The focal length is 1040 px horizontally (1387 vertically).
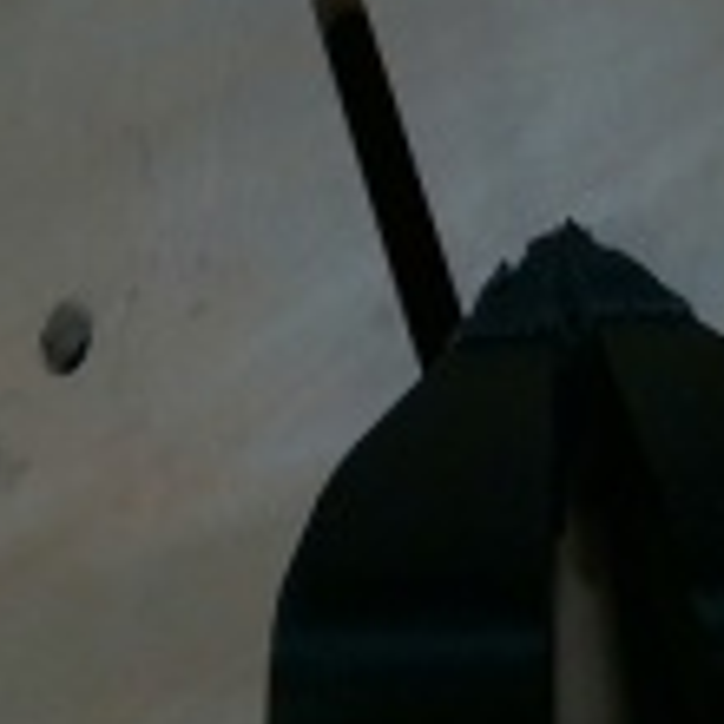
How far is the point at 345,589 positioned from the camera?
78 mm

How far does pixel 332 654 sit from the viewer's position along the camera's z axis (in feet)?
0.247

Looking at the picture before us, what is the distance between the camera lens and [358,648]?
0.075 m

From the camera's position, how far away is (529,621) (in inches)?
2.91

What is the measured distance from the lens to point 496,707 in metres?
0.073

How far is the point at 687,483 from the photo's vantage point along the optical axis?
8.5cm

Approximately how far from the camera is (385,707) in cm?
7.4

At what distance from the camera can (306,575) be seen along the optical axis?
0.079 m

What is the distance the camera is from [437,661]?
0.074m
